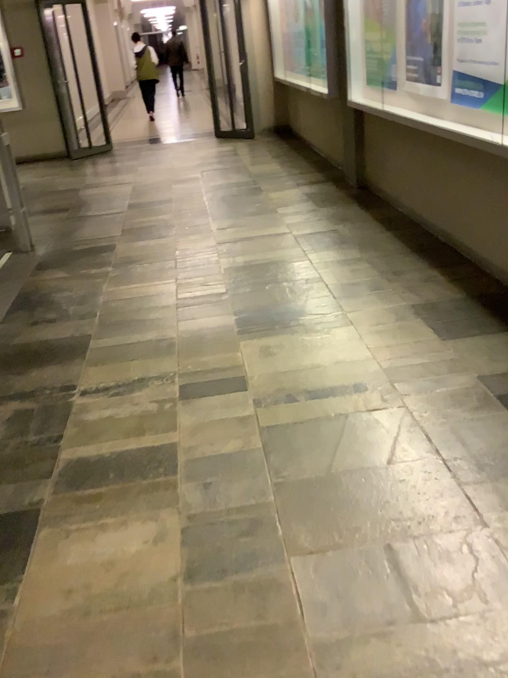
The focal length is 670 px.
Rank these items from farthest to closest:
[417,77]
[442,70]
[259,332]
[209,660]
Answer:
[417,77] → [442,70] → [259,332] → [209,660]

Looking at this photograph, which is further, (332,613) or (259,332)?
(259,332)

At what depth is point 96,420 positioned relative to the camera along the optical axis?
2.72 metres

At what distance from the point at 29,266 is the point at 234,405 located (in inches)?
107

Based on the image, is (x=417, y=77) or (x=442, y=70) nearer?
(x=442, y=70)

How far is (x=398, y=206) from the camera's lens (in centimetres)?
492

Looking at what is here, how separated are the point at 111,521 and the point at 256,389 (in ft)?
3.00

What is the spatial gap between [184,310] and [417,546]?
2.14 m

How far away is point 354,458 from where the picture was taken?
2320mm

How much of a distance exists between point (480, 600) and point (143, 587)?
891mm

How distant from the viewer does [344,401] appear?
267 cm

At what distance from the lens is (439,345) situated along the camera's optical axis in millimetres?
3029

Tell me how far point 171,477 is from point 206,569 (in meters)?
0.48

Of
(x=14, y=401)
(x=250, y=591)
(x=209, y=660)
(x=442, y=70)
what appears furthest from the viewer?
(x=442, y=70)

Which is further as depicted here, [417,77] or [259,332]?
[417,77]

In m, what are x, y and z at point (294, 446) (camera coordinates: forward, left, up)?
(2.42, -0.15, -0.39)

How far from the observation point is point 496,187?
3.51m

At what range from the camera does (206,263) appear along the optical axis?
4.46 m

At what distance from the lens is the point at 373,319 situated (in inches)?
132

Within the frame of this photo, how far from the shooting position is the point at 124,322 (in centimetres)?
364

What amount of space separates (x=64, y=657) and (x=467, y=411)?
1.61 meters

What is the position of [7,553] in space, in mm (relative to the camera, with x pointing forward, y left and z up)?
(2048, 753, -654)

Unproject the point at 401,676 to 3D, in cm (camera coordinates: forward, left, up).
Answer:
(154, -33, -76)
